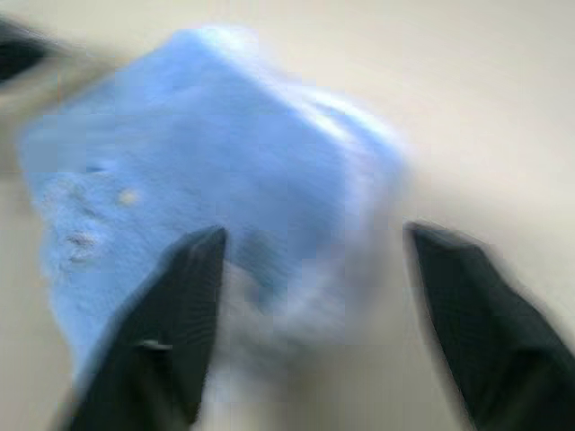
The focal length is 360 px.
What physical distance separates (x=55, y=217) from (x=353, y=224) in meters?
0.119

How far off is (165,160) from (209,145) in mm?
19

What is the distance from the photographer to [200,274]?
0.078 metres

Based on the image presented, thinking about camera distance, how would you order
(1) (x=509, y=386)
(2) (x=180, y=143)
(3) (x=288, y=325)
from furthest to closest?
1. (2) (x=180, y=143)
2. (3) (x=288, y=325)
3. (1) (x=509, y=386)

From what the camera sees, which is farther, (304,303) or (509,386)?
(304,303)

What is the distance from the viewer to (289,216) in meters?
0.127

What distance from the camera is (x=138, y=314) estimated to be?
0.065m

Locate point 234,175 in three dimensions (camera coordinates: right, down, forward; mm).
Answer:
(-20, -16, 142)

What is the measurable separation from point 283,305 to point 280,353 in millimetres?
15

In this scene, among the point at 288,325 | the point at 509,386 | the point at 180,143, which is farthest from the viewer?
the point at 180,143

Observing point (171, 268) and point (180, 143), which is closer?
point (171, 268)

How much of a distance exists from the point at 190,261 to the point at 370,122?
0.382 feet

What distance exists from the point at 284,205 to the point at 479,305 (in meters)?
0.075

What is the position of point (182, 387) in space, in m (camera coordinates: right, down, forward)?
(-0.019, 0.032, 0.065)

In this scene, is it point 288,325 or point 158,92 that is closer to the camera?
point 288,325

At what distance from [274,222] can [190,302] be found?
6.1cm

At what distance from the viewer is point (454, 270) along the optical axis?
0.253 ft

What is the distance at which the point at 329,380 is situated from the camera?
3.57 inches

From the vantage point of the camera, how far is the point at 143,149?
0.154 m

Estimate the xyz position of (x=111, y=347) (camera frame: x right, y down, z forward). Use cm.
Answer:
(-2.9, 2.3, 6.0)

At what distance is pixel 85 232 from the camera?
0.134 meters

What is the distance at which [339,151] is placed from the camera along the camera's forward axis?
142mm

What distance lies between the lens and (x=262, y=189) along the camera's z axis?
136mm
